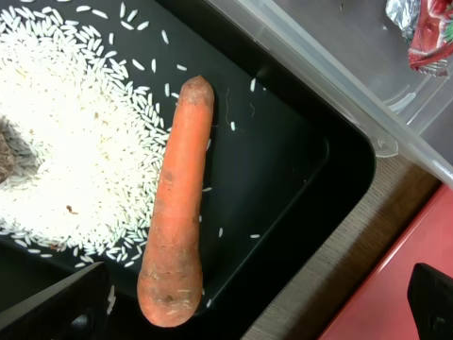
To grasp the carrot, the jaws have to slide left.
The left/right displacement of the red wrapper relative to the tool tip is 9 centimeters to the right.
For alignment with the black tray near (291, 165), the direction of travel is right.
Seen from the wrist camera, the red wrapper sits off the gripper axis vertically, at 7 centimeters up.
Moving straight along its axis, the tool tip reaches the level of the red wrapper after 10 centimeters.
